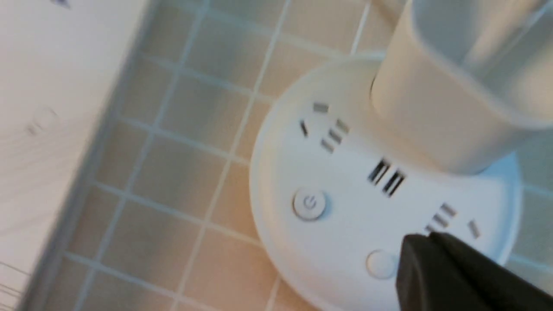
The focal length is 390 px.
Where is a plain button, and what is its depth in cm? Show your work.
Location: (380, 263)
Edges: (375, 277), (387, 252)
Apparent size = √((387 - 375)² + (277 - 252)²) = 28 px
True size ≈ 1.2 cm
Distance from the camera = focal length · true size / apparent size = 390 · 1.2 / 28 = 16.7 cm
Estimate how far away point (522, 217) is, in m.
0.215
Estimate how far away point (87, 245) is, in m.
0.210
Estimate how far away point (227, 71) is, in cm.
23.2
